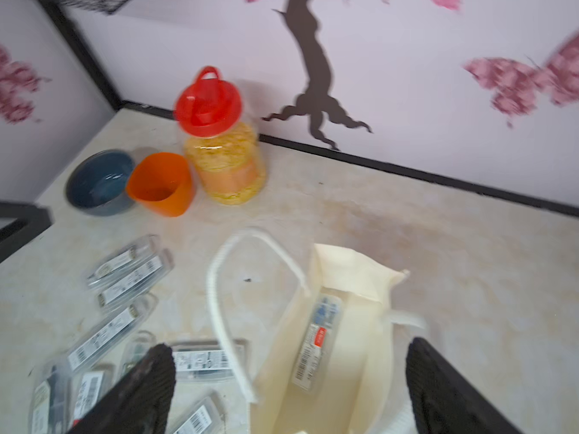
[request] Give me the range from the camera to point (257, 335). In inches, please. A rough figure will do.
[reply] Around 19 inches.
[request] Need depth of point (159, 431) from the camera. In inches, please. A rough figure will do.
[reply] It's about 4 inches away.
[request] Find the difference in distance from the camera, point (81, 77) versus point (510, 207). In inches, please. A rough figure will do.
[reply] Close to 8 inches.
